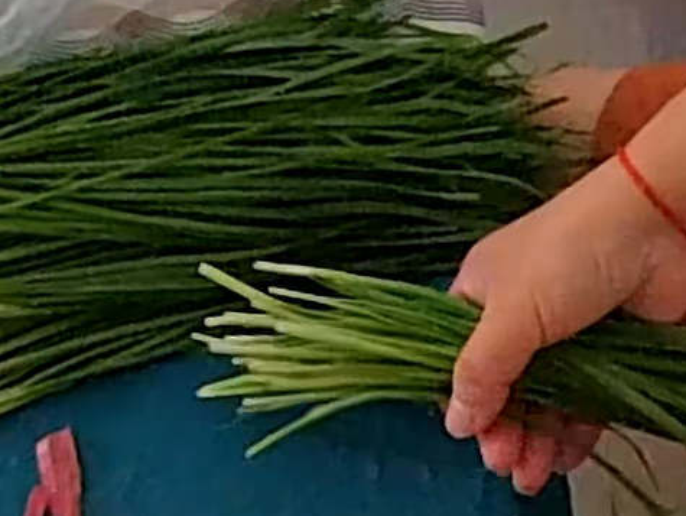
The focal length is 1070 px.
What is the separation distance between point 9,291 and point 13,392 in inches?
1.84

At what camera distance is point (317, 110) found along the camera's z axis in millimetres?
514

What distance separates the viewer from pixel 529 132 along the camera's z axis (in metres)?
0.516

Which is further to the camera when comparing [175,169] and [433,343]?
[175,169]

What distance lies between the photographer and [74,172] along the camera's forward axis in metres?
0.502

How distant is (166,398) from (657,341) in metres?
0.223

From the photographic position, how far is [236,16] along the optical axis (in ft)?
1.857

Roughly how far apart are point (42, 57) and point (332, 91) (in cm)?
14.3

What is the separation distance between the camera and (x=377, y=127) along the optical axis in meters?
0.508

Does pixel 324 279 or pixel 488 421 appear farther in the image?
pixel 324 279

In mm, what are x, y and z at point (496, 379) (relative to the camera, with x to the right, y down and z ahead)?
(58, 46, 401)

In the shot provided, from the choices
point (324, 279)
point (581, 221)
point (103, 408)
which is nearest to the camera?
point (581, 221)

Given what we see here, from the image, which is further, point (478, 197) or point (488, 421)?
point (478, 197)

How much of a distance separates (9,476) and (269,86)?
21.9cm

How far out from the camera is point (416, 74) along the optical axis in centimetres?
52.8

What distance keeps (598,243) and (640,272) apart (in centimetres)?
1.8

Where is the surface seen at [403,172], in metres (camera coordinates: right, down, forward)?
(0.028, -0.039, 0.494)

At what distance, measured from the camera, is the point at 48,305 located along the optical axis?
50.0 cm

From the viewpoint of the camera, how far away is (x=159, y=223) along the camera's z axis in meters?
0.493

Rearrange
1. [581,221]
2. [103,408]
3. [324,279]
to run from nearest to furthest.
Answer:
1. [581,221]
2. [324,279]
3. [103,408]

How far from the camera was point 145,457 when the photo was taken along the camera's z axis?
490 mm

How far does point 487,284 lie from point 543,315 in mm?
30

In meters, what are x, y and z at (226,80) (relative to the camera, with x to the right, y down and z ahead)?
(-0.056, -0.085, 0.528)
